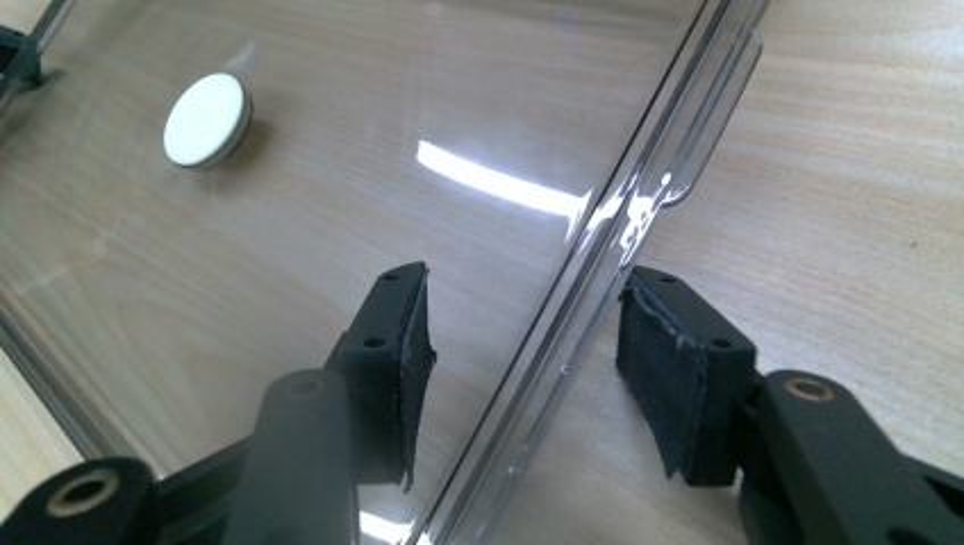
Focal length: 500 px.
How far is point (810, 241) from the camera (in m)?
0.107
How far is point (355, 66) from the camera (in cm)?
17.6
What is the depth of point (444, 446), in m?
0.114
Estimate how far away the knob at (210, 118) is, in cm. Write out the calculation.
Actual size ≈ 3.6 cm
Edges: (169, 160), (243, 86)
Apparent size = √((243 − 169)² + (160 − 86)²) = 105 px
Distance = focal length × actual size ÷ apparent size = 500 × 3.6 ÷ 105 = 17.1 cm
